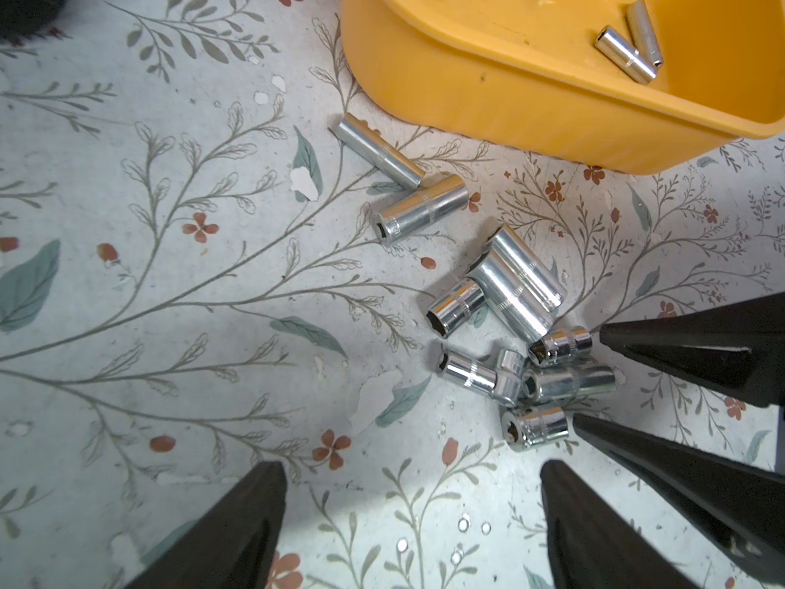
### Relative to the shallow yellow plastic storage box at (496,70), is the gripper positioned on the left or the right in this image?
left

### Is the metal socket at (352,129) close enough for the gripper's fingertips, given they can travel 60 millimeters at most? Return a boolean.
false

